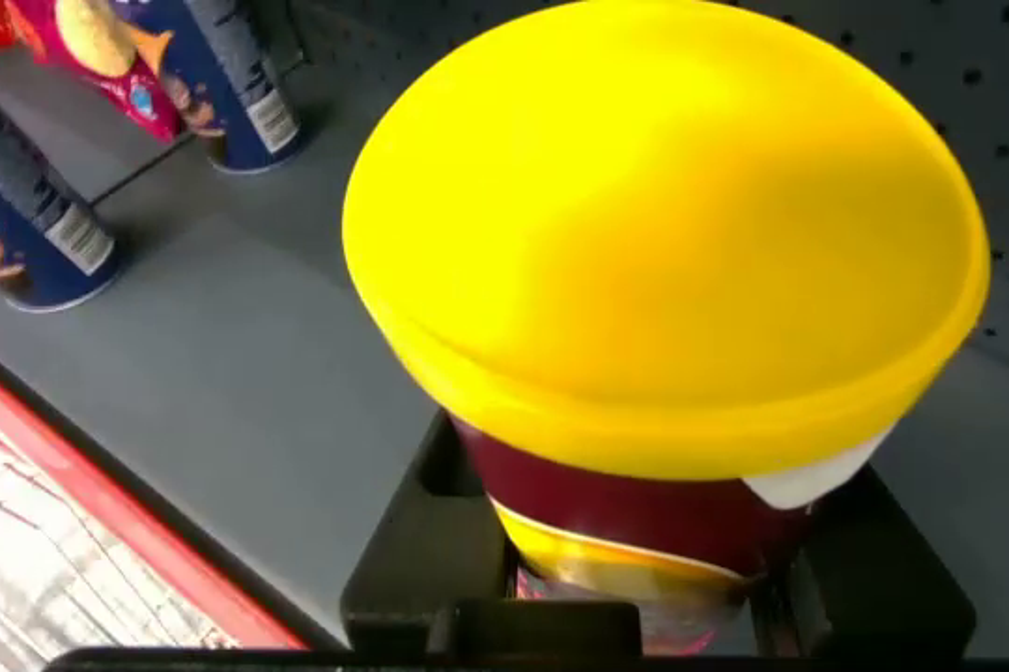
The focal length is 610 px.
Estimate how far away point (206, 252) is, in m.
0.37
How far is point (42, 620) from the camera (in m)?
1.12
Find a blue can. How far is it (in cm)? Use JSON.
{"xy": [191, 34], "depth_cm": 32.0}
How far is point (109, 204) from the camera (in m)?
0.39
